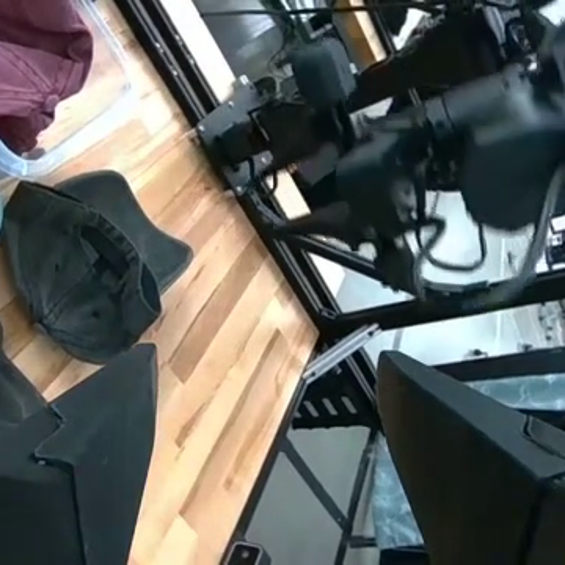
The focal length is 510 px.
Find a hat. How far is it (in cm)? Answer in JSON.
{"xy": [98, 261], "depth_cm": 57.9}
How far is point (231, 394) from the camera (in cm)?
71.4
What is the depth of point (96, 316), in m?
0.55
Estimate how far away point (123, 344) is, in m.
0.52
